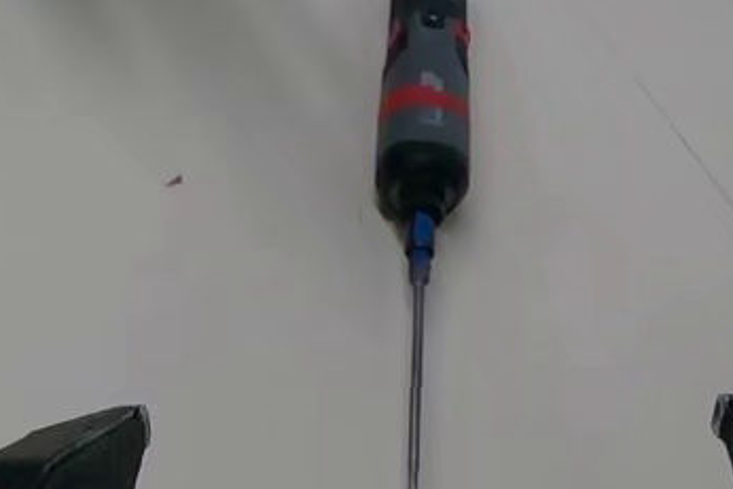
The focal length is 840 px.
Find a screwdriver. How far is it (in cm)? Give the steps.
Pixel: (420, 68)
Edge pixels: (378, 204), (458, 204)
Apparent size = 458 - 378 = 80 px
Physical size ≈ 2.7 cm
Distance = focal length * physical size / apparent size = 840 * 2.7 / 80 = 28.4 cm
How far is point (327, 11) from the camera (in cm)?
33.0
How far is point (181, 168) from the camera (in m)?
0.276
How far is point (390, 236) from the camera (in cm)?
28.4
